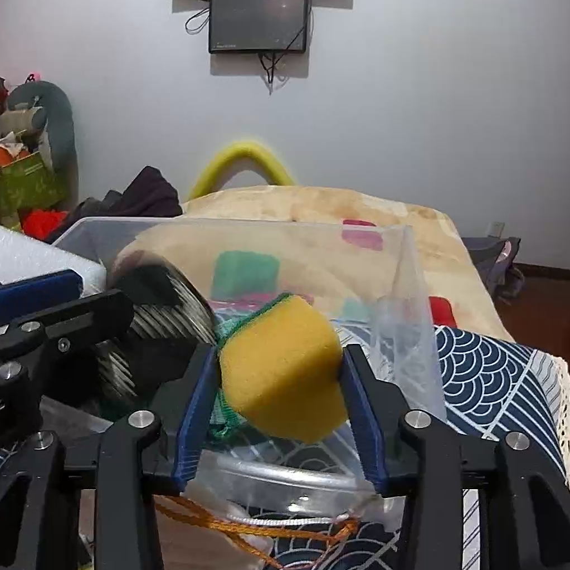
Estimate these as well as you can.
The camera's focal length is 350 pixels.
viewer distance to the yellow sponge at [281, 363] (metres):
0.103
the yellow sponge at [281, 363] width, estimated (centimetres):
3.9
